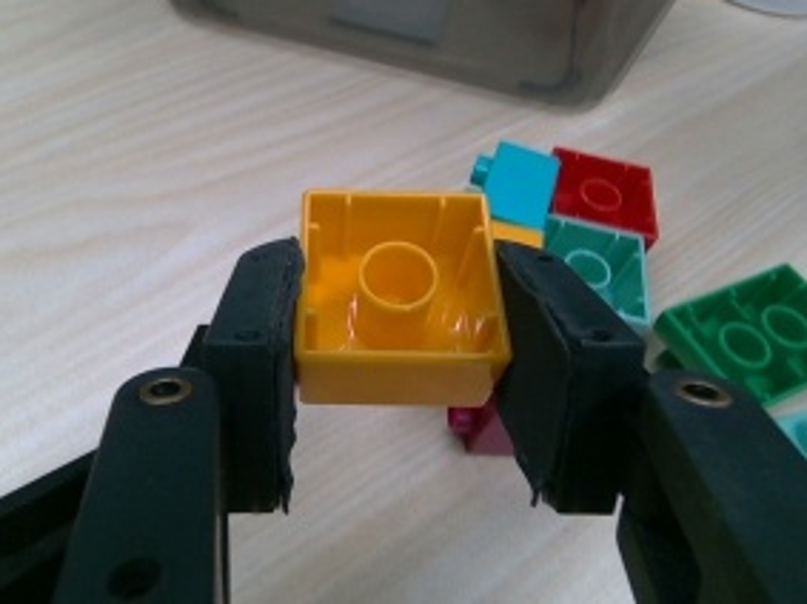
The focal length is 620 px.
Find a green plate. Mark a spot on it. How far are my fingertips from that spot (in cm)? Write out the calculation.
Where the fingertips would meet: pixel (394, 303), depth ~ 11.4 cm
Green plate: pixel (762, 337), depth ~ 16.6 cm
Forward = object depth - fingertip depth = 16.6 - 11.4 = 5.2 cm
Right of the fingertips ~ 10.4 cm
Down from the fingertips ~ 1.3 cm
Straight-line distance = sqrt(forward**2 + right**2 + down**2) = sqrt(5.2**2 + 10.4**2 + 1.3**2) = 11.7 cm
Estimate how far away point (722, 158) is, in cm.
24.4
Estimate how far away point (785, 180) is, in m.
0.238
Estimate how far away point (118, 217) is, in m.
0.197
